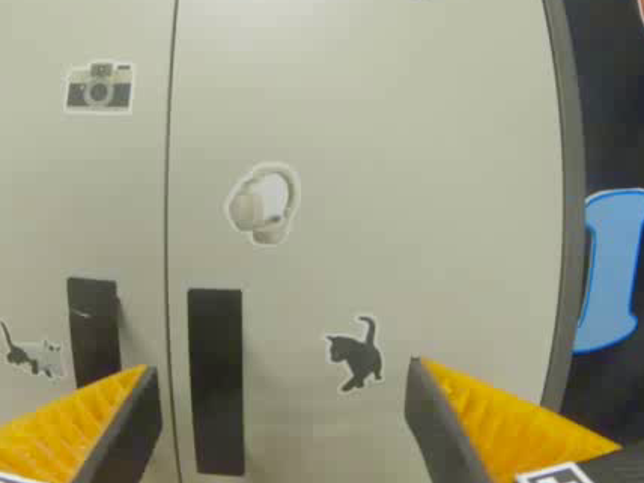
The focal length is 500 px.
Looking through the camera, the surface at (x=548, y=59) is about 22.8 cm away.
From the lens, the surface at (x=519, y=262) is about 24.0 cm away.
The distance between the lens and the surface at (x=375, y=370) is 24.6 cm.
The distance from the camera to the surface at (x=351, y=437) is 25.2 cm.
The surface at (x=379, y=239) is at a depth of 24.0 cm.
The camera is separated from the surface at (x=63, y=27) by 22.3 cm.
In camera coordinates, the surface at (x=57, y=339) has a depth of 24.0 cm.
